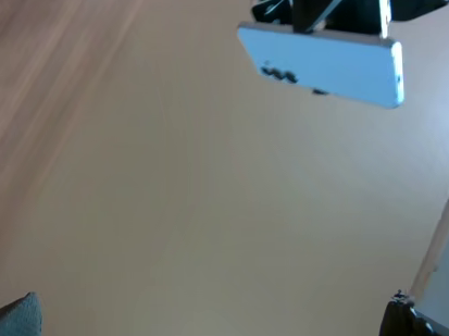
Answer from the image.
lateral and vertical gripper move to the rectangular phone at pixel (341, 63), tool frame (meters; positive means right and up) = [0.10, 0.05]
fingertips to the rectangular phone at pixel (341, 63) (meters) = 0.25
